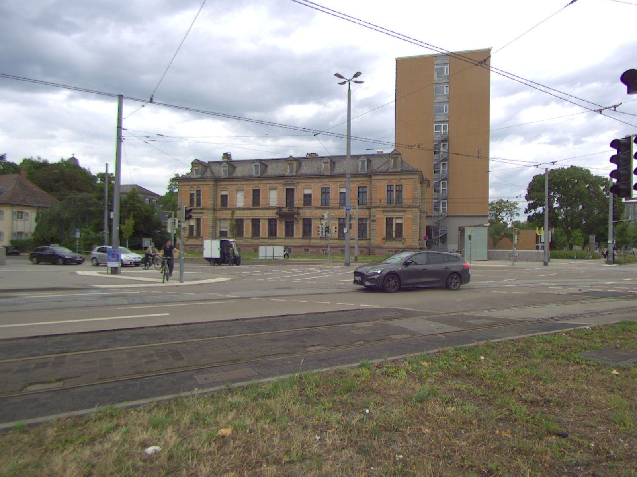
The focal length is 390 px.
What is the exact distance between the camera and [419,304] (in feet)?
32.1

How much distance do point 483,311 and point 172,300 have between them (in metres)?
7.83

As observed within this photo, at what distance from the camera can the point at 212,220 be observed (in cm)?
5883

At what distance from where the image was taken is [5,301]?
10041 mm

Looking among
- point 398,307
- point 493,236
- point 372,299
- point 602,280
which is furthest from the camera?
point 493,236

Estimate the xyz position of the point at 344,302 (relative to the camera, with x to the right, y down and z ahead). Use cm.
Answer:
(67, 159, 1011)

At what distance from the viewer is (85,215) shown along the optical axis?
60795 millimetres

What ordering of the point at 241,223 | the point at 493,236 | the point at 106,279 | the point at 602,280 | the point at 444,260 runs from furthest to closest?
the point at 493,236 > the point at 241,223 > the point at 602,280 > the point at 106,279 > the point at 444,260

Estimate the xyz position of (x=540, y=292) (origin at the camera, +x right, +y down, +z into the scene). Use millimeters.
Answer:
(7266, 1690, 12504)

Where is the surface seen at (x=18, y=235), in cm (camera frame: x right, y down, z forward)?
(-4653, -43, 6280)

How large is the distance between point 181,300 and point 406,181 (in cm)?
4321

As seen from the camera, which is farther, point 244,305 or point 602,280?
point 602,280

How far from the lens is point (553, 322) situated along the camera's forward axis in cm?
766

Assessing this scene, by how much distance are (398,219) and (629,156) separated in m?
44.2

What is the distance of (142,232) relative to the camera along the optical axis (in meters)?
67.6

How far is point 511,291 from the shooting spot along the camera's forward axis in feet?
42.5

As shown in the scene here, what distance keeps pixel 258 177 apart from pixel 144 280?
41.8m

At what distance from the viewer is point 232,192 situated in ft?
191

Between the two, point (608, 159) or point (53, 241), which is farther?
point (53, 241)

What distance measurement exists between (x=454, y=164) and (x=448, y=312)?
2817 inches

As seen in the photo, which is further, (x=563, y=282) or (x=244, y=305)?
(x=563, y=282)

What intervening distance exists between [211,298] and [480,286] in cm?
998

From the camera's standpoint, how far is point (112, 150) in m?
20.5
